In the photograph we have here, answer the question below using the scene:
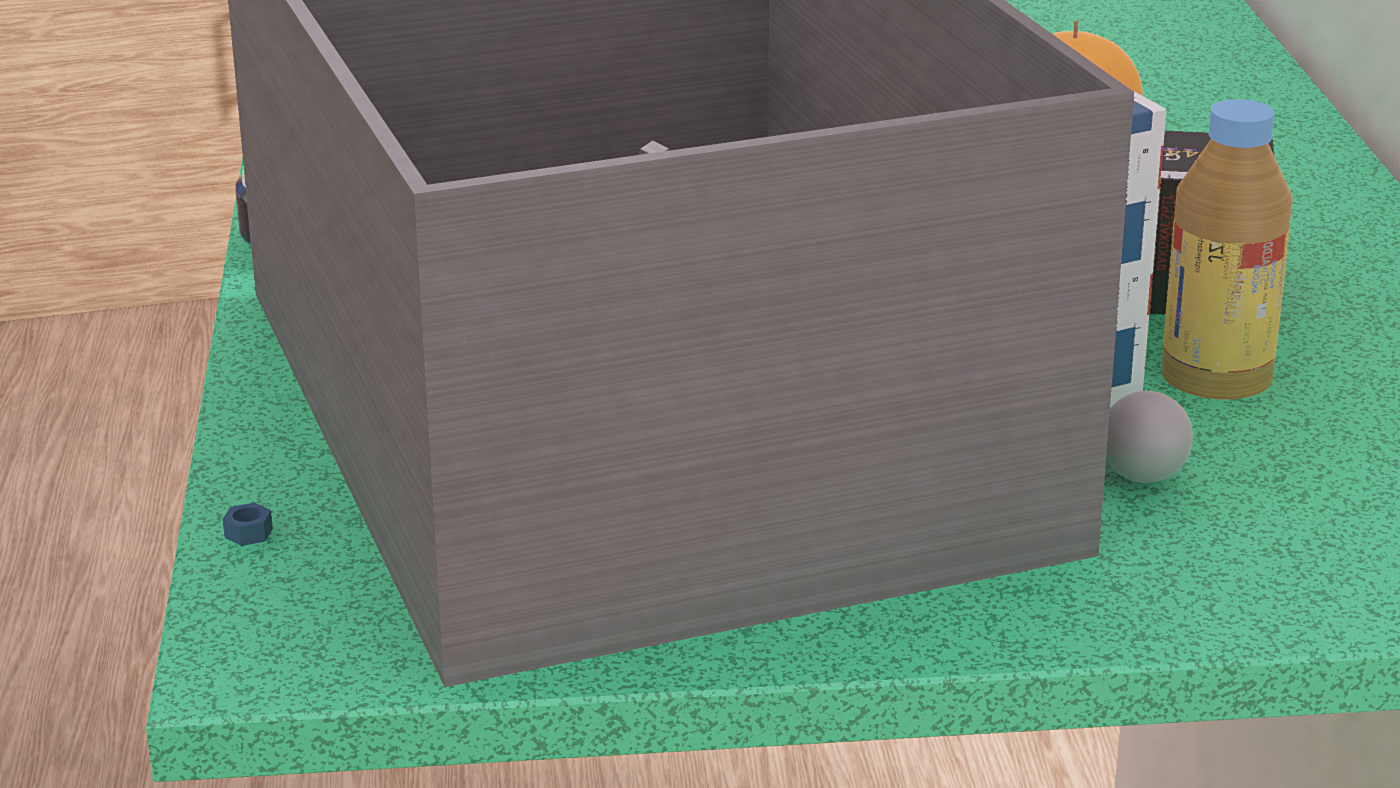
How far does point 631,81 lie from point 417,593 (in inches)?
16.51

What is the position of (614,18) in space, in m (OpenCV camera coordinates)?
(-0.046, -0.202, 1.391)

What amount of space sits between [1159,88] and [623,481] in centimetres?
73.4

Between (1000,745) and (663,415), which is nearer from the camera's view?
(663,415)

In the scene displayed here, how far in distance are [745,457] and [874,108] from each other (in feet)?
0.975

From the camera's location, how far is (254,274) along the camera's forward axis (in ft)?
4.558

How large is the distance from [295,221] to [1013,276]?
0.361m

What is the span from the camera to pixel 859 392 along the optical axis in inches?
42.11

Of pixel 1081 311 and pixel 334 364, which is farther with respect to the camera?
pixel 334 364

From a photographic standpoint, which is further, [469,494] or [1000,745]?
[1000,745]

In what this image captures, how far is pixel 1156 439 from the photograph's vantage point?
46.64 inches

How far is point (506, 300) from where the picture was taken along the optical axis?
0.995 m

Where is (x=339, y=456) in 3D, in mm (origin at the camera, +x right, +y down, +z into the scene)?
(-170, 29, 1221)

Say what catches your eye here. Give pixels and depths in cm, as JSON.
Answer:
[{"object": "nut", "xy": [247, 524], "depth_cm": 116.1}, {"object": "bottle", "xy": [1228, 259], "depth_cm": 125.0}]

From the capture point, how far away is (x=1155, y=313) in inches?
53.92

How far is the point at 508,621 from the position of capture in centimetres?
106.0

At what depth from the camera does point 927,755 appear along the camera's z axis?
2523mm

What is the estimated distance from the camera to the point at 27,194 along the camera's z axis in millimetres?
3314
